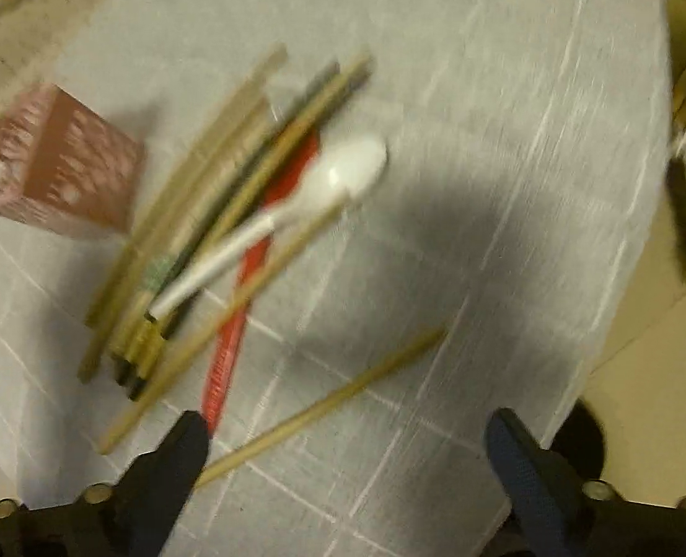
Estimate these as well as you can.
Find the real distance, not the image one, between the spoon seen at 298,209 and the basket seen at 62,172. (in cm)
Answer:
13.7 centimeters
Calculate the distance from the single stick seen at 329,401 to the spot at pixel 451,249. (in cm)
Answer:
9.8 centimeters
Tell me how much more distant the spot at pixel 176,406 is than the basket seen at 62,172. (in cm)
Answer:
4.4 centimeters
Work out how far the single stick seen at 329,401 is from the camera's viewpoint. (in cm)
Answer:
18.3 centimeters
